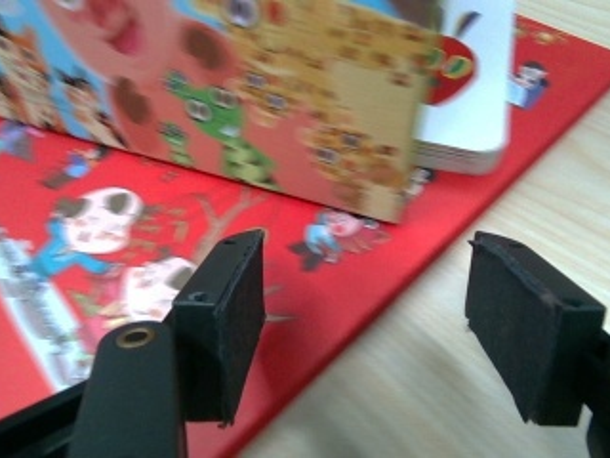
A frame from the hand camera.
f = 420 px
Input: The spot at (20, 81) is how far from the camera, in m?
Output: ~0.153 m
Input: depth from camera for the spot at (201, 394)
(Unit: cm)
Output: ~6.9 cm
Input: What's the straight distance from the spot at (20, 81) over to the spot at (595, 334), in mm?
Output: ~187 mm
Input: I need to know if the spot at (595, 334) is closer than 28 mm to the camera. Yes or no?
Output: no
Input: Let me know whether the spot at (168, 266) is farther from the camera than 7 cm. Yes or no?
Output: yes
